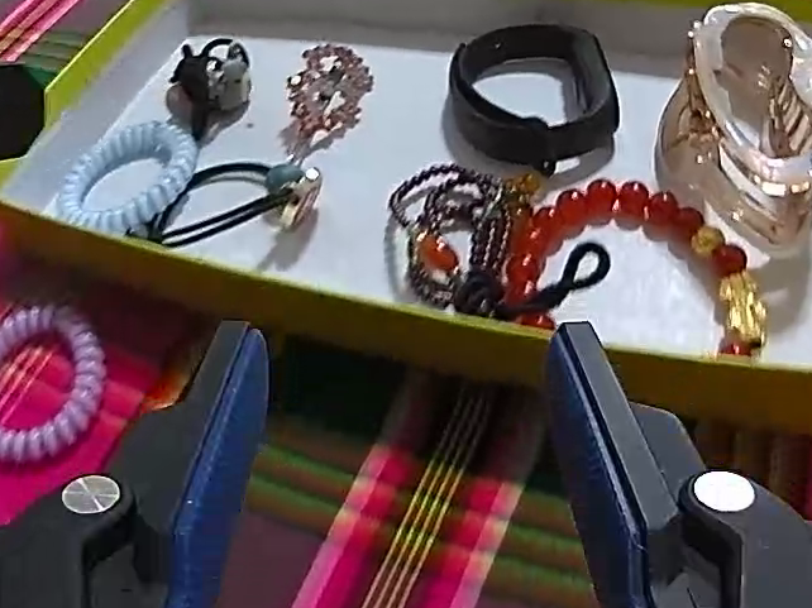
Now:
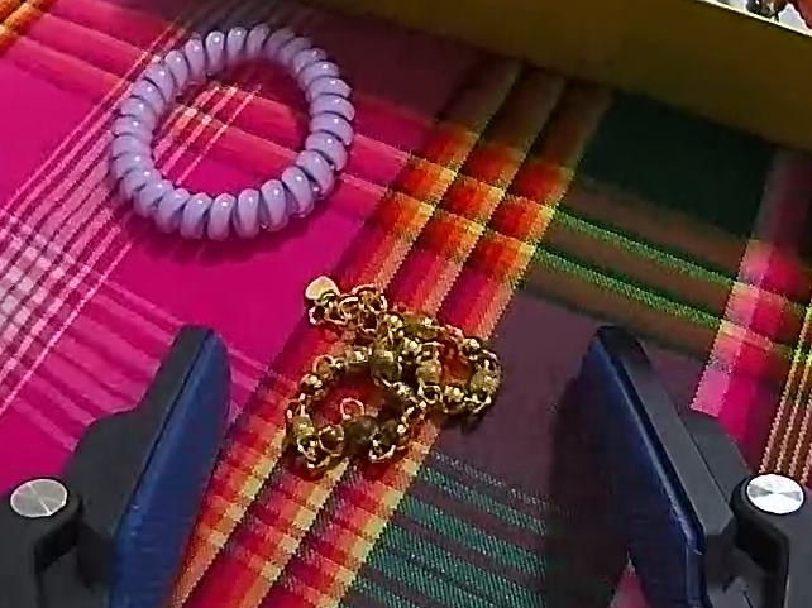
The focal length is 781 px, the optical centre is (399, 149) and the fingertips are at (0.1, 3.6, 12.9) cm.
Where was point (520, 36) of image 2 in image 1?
[211, 305]
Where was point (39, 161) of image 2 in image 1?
out of view
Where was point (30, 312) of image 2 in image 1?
out of view
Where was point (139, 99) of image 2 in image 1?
out of view
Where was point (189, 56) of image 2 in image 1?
[5, 330]
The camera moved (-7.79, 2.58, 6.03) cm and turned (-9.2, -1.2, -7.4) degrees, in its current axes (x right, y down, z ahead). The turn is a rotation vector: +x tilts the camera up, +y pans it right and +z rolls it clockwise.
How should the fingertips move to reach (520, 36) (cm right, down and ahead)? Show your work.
In image 1: (211, 305)
Lens distortion: small
With the camera's turn undone = (211, 305) rotated by (9.2, 1.2, 7.4) degrees = (221, 154)
Shift in x = 221 - 520 = -299 px
Pixels from centre = 221 - 399 = -178 px
Depth = (focal length · move right - pixels from centre · move ahead) / shift = (781 · (-7.79) - (-178) · 6.03) / (-299) = (-6083.99 - (-1073.34)) / (-299) = -5010.65 / (-299) = 16.8 cm
Right of the camera = (x - centre x) · depth / focal length = (520 - 399) · 16.8 / 781 = 2.6 cm
Down from the camera = (y - centre y) · depth / focal length = (36 - 149) · 16.8 / 781 = -2.4 cm
Offset = (right, down, depth) - fingertips = (2.6, -2.4, 16.8) - (0.1, 3.6, 12.9) = (2.5, -6.0, 3.9) cm
Between the fingers? no
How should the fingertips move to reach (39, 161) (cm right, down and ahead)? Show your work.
In image 1: out of view, so can't triangulate
Estimated depth ≈ 16.2 cm
Right of the camera ≈ -8.1 cm
Down from the camera ≈ 0.3 cm
Offset = (right, down, depth) - fingertips = (-8.1, 0.3, 16.2) - (0.1, 3.6, 12.9) = (-8.2, -3.3, 3.3) cm
Between the fingers? no
